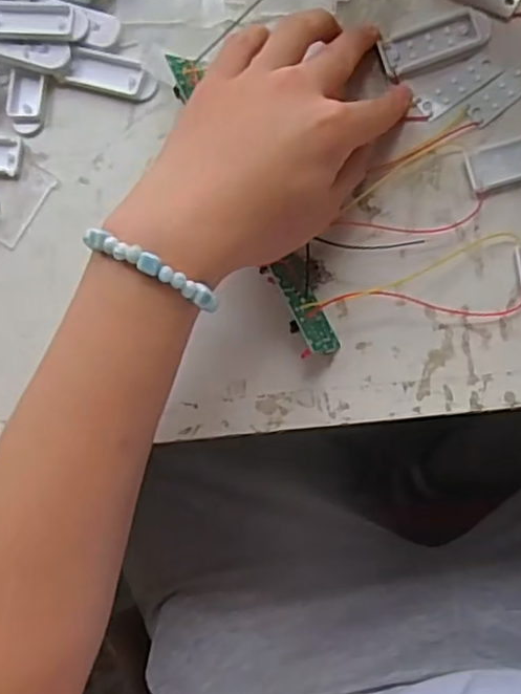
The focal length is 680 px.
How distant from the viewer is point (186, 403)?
356 millimetres

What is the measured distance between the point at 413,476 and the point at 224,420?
0.662 m

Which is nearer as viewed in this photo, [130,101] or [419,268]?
[419,268]

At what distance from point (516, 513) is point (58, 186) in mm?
405

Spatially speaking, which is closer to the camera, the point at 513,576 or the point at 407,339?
the point at 407,339

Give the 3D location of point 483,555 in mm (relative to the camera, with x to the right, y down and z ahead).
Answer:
(171, 160, 506)

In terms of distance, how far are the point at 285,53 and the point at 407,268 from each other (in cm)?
11.8

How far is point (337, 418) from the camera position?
344 mm

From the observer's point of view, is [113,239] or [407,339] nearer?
[113,239]

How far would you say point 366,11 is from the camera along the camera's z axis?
374 mm

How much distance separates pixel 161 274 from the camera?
0.273 meters

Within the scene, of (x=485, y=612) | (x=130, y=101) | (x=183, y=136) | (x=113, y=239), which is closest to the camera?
(x=113, y=239)

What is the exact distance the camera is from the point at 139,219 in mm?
280

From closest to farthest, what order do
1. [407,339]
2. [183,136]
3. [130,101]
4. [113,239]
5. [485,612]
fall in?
1. [113,239]
2. [183,136]
3. [407,339]
4. [130,101]
5. [485,612]

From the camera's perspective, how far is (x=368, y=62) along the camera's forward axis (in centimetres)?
36.9

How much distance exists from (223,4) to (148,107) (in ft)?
0.226

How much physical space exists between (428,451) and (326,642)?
0.501 meters

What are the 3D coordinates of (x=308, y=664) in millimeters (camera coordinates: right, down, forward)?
(35, 229, 472)

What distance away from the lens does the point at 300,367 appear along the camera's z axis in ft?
1.147

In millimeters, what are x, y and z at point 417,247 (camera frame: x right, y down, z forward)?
(81, -50, 351)

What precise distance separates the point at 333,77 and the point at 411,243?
0.292 feet

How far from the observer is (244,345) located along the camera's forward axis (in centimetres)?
35.8

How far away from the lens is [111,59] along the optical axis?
0.391 meters
